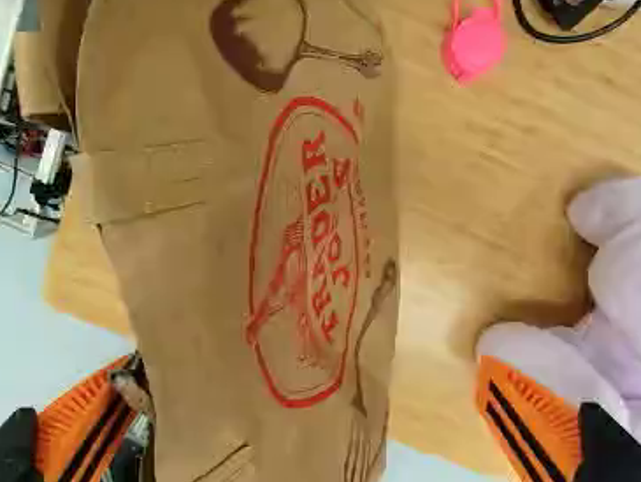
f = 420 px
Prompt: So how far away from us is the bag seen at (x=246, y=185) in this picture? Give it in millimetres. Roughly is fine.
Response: 177 mm or so.

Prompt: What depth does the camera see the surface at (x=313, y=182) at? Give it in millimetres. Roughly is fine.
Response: Roughly 260 mm.

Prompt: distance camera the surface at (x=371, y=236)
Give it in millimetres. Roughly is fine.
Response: 367 mm or so.

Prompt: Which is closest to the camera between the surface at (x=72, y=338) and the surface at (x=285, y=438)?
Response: The nearer one is the surface at (x=285, y=438).

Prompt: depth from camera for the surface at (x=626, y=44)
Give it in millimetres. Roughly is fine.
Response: Roughly 416 mm from the viewpoint.

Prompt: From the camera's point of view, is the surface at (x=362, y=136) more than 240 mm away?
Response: Yes.

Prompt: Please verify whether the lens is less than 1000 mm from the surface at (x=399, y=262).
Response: Yes.

